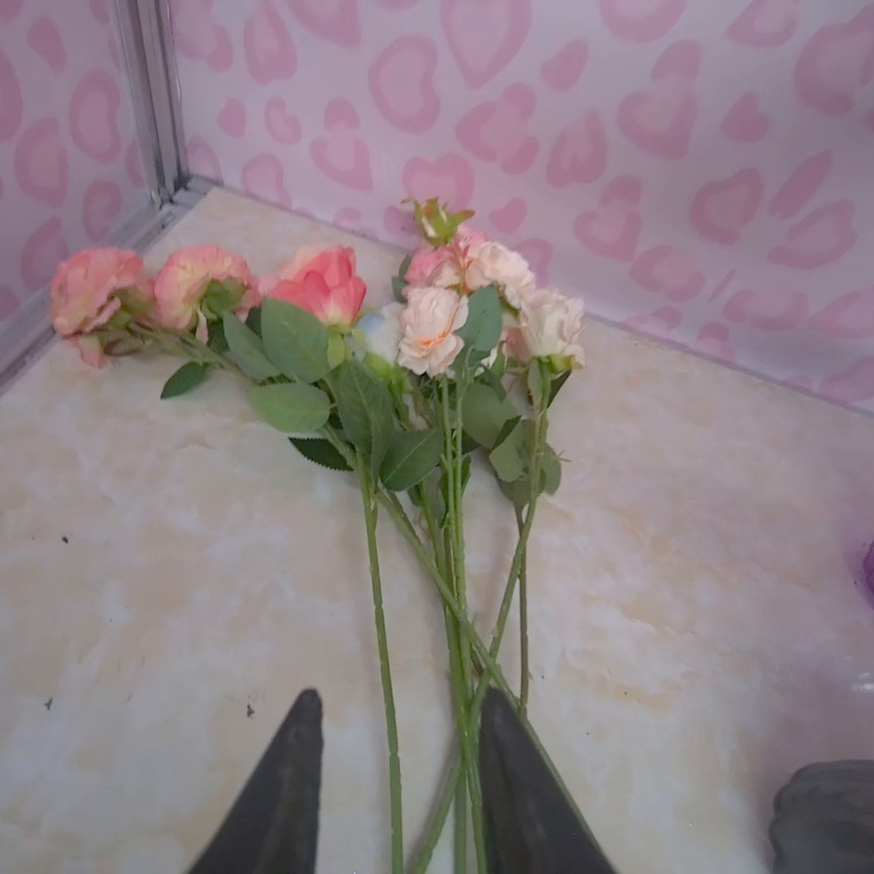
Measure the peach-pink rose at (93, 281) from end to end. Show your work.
Actual size ≈ 6.6 cm
Opposite edges: (54, 327), (121, 250)
Size in the image = √((121 − 54)² + (327 − 250)²) = 102 px
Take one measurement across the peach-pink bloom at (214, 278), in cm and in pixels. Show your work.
Actual size ≈ 6.9 cm
Opposite edges: (154, 300), (248, 267)
Size in the image = √((248 − 154)² + (300 − 267)²) = 100 px
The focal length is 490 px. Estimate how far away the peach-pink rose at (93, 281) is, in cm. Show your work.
Distance from the camera = focal length × actual size ÷ size in the image = 490 × 6.6 ÷ 102 = 31.7 cm
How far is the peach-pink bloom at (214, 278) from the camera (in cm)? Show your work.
Distance from the camera = focal length × actual size ÷ size in the image = 490 × 6.9 ÷ 100 = 33.8 cm
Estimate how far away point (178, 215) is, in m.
0.492
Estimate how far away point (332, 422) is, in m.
0.334
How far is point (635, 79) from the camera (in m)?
0.404
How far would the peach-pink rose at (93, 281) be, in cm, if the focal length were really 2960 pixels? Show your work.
Distance from the camera = focal length × actual size ÷ size in the image = 2960 × 6.6 ÷ 102 = 191.5 cm
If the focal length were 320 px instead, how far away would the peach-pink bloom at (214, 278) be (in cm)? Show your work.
Distance from the camera = focal length × actual size ÷ size in the image = 320 × 6.9 ÷ 100 = 22.1 cm
